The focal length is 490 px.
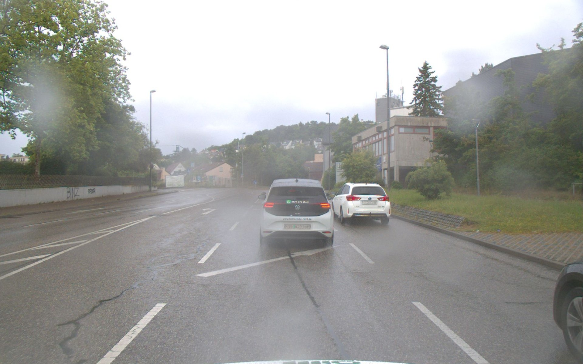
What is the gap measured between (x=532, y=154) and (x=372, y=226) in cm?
1781

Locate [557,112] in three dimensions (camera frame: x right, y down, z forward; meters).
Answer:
(17.22, -4.17, 32.31)

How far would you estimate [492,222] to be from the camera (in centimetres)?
1482

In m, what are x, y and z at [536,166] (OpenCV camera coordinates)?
(14.43, -0.69, 29.51)

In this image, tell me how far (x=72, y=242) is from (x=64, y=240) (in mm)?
278

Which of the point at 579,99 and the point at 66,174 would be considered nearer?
the point at 579,99

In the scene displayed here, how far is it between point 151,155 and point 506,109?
3396 cm

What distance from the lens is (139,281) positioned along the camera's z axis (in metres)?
7.45

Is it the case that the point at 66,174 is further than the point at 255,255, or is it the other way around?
the point at 66,174

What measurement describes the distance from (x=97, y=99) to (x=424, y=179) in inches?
892

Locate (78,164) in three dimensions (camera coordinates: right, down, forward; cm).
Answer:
(-1708, -108, 3844)

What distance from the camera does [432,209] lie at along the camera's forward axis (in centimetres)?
1883

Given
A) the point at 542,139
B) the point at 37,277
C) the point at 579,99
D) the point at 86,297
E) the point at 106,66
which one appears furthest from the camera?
the point at 106,66

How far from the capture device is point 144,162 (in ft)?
168

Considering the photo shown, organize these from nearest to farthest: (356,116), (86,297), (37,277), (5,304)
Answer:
(5,304), (86,297), (37,277), (356,116)

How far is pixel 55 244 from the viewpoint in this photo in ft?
38.6

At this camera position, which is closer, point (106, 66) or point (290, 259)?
point (290, 259)

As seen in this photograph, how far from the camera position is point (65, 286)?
22.8 ft

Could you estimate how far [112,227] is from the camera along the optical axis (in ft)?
51.5

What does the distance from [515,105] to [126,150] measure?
101ft

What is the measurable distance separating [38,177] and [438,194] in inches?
1017

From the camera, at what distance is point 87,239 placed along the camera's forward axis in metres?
12.4

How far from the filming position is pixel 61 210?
1024 inches
